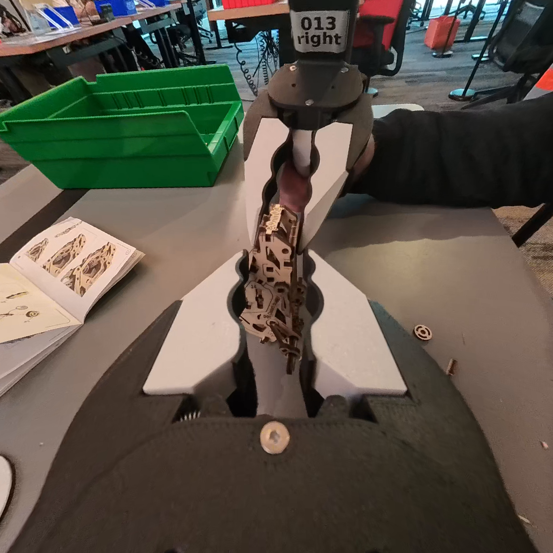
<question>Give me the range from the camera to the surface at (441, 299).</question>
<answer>The surface at (441, 299) sits about 20.8 cm away.</answer>
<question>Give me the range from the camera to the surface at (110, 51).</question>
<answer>The surface at (110, 51) sits about 216.4 cm away.</answer>
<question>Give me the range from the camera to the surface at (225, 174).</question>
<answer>The surface at (225, 174) sits about 37.1 cm away.</answer>
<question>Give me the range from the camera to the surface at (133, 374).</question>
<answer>The surface at (133, 374) sits about 6.6 cm away.</answer>
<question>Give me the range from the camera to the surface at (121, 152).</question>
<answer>The surface at (121, 152) sits about 31.3 cm away.</answer>
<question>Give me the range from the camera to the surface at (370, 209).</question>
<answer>The surface at (370, 209) sits about 29.0 cm away.</answer>
